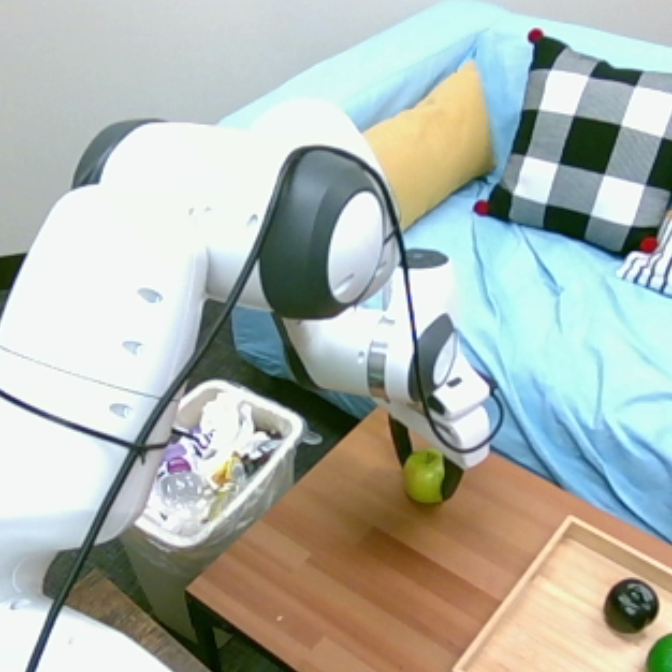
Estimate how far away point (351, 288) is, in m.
0.521
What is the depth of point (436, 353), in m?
0.889
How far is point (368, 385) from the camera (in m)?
0.915
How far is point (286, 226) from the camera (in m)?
0.500
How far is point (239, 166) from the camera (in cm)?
51.9
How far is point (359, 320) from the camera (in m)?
0.912
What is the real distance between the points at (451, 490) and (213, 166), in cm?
68.5
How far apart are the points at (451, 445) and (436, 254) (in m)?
0.234
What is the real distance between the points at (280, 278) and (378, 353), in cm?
38.9
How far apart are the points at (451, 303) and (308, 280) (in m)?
0.480
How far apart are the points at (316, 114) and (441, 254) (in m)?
0.362
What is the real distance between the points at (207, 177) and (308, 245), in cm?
8.2
